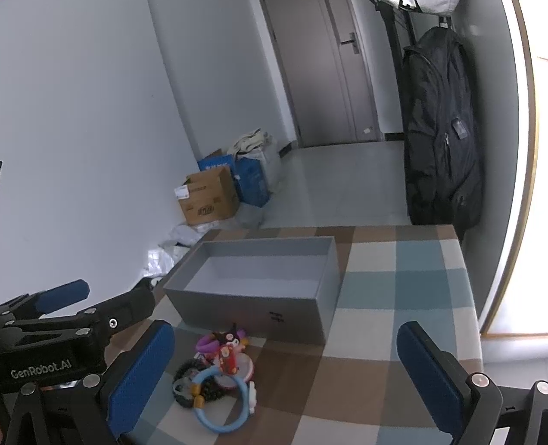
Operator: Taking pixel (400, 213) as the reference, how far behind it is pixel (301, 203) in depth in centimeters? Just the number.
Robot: 36.7
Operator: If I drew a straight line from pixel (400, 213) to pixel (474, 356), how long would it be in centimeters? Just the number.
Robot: 112.5
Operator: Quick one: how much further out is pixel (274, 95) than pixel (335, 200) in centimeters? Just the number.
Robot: 96.6
